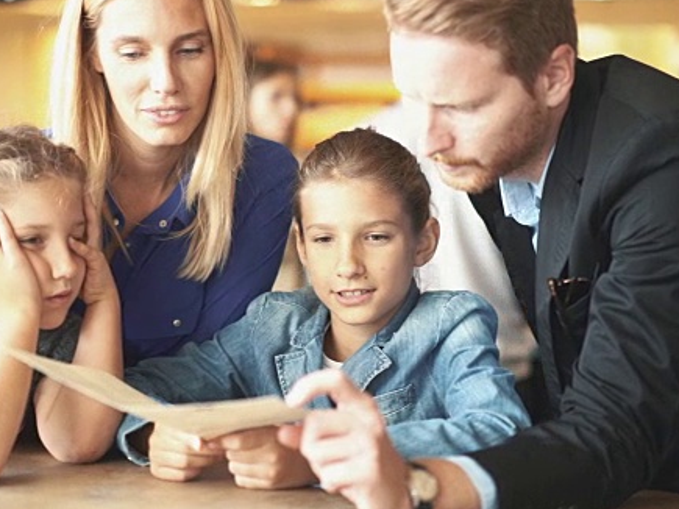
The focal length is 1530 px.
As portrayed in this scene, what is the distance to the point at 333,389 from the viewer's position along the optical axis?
164 centimetres

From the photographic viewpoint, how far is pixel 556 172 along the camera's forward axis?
2040mm

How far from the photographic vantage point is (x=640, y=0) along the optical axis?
6.35 m

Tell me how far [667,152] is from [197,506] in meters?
0.72

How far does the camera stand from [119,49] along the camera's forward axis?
235 cm

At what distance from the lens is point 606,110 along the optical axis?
201 centimetres

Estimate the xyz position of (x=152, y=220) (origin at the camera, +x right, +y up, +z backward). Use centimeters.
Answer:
(-30, 5, -244)

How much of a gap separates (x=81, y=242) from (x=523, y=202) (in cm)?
65

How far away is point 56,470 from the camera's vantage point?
2032 mm

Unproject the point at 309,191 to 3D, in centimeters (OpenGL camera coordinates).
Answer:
(-4, 9, -224)

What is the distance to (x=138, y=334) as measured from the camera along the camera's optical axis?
95.6 inches

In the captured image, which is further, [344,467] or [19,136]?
[19,136]

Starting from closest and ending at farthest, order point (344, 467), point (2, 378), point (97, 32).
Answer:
point (344, 467) → point (2, 378) → point (97, 32)

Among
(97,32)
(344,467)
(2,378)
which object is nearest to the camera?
(344,467)

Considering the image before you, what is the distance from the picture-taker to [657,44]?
6.56 metres

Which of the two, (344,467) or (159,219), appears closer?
(344,467)

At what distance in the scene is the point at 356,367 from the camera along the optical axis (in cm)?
212

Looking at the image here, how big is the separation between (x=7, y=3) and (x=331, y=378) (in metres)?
6.22

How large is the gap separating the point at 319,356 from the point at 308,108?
5.26 meters

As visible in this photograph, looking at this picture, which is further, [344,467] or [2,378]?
[2,378]

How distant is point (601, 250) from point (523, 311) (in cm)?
45

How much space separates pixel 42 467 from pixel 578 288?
75 centimetres

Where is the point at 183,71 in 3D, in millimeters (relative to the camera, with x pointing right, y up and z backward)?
(-240, 282, -2349)
